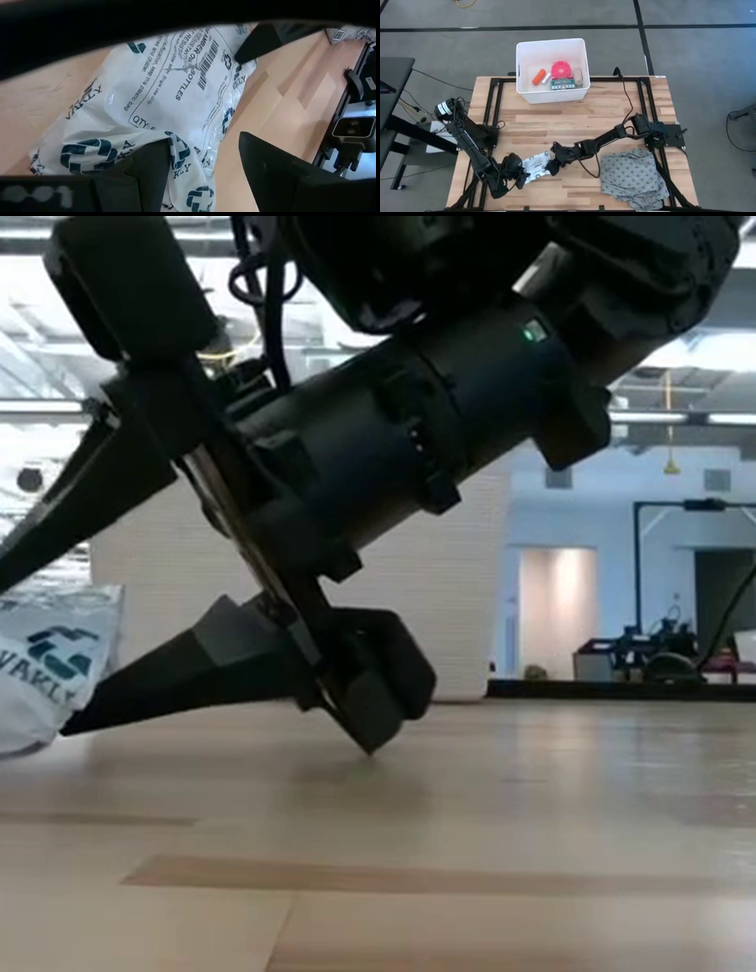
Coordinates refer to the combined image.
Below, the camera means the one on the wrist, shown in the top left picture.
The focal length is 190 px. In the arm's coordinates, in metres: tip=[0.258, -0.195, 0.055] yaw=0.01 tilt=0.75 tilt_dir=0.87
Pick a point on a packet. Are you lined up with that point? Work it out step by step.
Packet: pixel (188, 159)
Spot straight below the gripper: (193, 141)
Offset right in the picture ≈ -0.007 m
Offset up in the picture ≈ -0.011 m
Picture right, in the arm's axes = (cos(yaw), sin(yaw)) = (cos(0.01), sin(0.01)) = (1.000, 0.010)
Picture up, in the arm's axes = (-sin(yaw), cos(yaw)) = (-0.010, 1.000)
Move = offset right × picture right + offset up × picture up = -0.007 × (1.000, 0.010) + (-0.011) × (-0.010, 1.000) = (-0.007, -0.011) m
Goal = tip + move = (0.258, -0.195) + (-0.007, -0.011) = (0.251, -0.206) m
Length of the move = √((-0.007)² + (-0.011)²) = 0.013 m
Lined up (within 0.02 m)? 0.013 < 0.02, so yes
